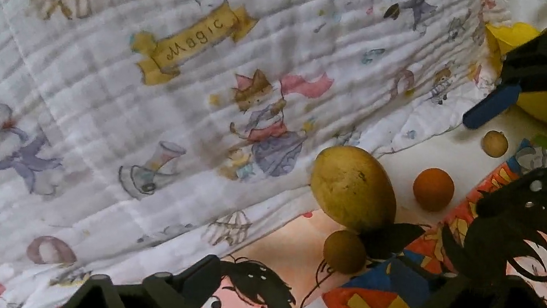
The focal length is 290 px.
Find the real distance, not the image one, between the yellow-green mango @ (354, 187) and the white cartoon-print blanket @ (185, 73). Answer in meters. 0.125 m.
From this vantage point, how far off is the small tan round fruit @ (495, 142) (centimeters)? 24.2 cm.
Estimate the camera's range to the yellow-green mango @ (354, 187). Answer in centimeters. 18.8 cm.
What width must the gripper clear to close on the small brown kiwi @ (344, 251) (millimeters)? 27 mm.
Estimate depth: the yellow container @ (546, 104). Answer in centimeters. 24.2 cm.
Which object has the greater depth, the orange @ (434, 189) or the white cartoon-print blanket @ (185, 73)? The orange.
